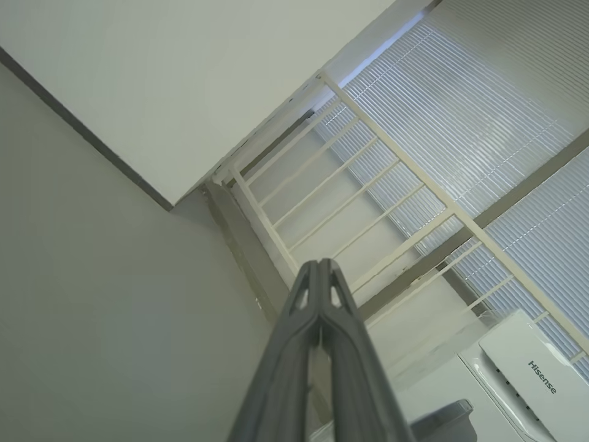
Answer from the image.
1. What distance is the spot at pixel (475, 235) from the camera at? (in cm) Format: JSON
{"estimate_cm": 103.4}
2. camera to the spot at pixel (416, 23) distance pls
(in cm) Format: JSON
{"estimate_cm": 128.6}
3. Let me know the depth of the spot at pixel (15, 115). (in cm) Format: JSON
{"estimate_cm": 101.5}
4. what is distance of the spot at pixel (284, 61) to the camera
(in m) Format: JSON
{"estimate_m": 1.136}
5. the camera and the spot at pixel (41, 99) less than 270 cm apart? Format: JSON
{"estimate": true}
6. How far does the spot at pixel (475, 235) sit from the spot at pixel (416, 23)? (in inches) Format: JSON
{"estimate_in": 39.4}
